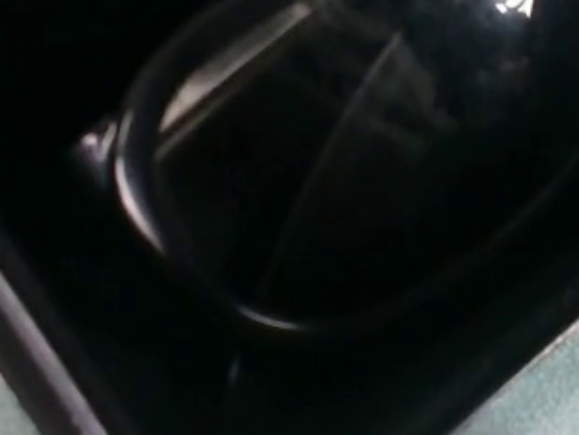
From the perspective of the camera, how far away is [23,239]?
0.101m

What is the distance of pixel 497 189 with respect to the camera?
0.372 feet

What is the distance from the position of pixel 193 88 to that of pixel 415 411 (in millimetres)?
36

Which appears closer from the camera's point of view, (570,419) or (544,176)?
(544,176)

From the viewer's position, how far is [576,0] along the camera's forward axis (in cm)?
11.5

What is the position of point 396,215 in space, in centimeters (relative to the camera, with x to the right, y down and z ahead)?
(1.1, 0.0, 11.1)

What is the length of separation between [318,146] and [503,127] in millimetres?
20

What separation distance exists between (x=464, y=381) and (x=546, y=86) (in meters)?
0.033

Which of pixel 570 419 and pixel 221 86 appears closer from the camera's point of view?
pixel 221 86

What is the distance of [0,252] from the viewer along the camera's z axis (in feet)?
0.325

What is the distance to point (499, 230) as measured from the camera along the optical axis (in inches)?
4.47

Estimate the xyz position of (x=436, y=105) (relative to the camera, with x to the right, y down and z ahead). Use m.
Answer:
(0.015, -0.011, 0.112)

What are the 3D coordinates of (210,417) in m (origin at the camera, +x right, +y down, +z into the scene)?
(-0.007, 0.018, 0.101)

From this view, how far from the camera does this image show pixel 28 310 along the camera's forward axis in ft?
0.326

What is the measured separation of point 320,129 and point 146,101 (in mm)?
18

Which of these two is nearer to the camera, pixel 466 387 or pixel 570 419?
pixel 466 387

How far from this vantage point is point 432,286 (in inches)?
4.38

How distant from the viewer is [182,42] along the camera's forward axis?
100 millimetres

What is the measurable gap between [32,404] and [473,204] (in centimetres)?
5.3

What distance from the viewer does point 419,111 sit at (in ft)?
0.366
